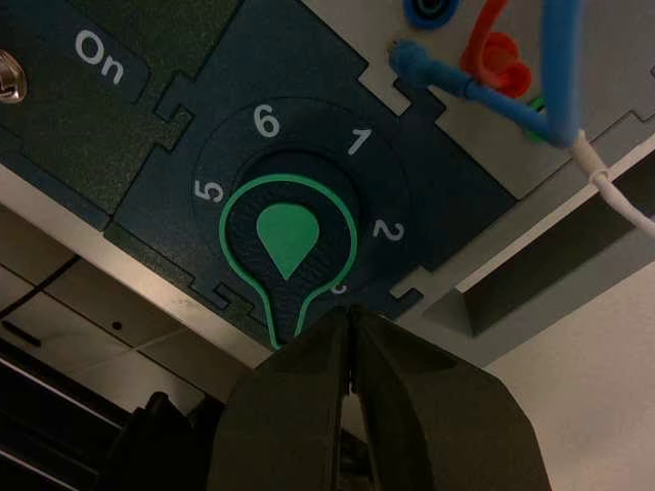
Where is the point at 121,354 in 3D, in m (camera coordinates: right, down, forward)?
(-0.207, 0.110, 0.435)

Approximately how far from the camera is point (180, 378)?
0.446 meters

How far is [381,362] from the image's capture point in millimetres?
95

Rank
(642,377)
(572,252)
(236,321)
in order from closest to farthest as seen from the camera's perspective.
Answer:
(572,252) → (236,321) → (642,377)

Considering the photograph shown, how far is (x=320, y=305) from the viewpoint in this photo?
0.165m

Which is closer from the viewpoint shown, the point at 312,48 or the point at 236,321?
the point at 312,48

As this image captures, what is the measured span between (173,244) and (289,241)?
0.056 meters

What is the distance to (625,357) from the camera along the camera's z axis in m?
0.268

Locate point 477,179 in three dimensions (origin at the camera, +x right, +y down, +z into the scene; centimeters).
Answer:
(4.6, -2.0, 13.3)

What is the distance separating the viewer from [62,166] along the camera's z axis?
0.150m

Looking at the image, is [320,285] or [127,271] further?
[127,271]

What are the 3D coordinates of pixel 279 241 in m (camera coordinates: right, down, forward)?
(-0.014, -0.001, 0.129)

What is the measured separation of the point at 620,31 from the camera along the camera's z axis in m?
0.109

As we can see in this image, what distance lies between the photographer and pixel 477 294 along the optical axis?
0.176 metres

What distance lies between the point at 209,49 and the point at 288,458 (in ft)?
0.360

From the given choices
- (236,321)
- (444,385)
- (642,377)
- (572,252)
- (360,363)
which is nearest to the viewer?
(444,385)

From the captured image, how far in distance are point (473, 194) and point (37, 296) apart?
0.431m

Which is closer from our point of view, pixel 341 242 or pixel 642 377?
pixel 341 242

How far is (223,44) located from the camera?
12.3 cm

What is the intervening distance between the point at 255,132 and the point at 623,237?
120mm

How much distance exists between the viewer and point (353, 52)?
0.394ft

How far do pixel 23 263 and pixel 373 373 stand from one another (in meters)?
0.429

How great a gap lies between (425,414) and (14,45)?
155 millimetres
